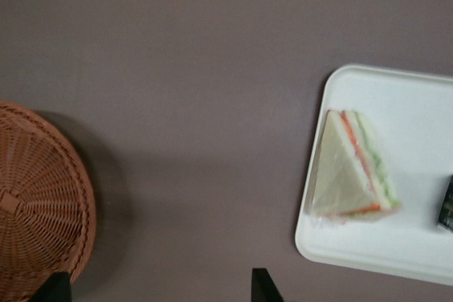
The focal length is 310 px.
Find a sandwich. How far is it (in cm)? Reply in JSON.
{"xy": [353, 184], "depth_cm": 37.5}
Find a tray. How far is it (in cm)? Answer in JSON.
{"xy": [412, 108], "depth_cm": 40.3}
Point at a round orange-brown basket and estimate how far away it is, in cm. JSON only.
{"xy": [21, 202], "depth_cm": 45.1}
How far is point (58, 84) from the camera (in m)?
0.444
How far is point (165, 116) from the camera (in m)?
0.436
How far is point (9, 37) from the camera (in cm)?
44.2
